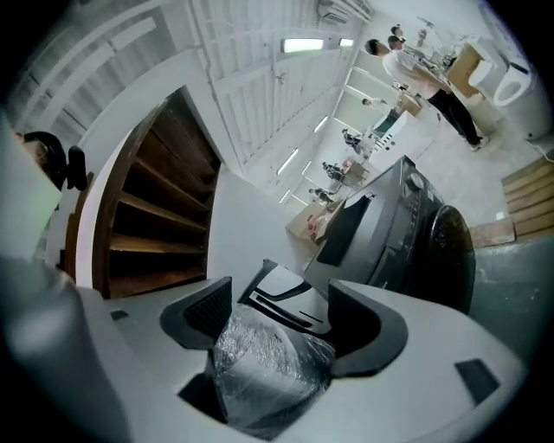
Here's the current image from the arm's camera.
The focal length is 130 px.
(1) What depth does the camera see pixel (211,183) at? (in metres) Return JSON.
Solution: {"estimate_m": 1.722}
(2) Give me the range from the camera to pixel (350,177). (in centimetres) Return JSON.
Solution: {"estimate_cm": 448.9}
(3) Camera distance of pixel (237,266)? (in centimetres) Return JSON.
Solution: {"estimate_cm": 155.1}
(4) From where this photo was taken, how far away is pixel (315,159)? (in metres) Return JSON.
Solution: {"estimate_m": 6.515}
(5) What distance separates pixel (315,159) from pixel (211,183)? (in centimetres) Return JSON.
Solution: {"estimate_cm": 621.0}
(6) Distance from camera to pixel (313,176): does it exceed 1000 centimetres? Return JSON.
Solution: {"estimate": false}
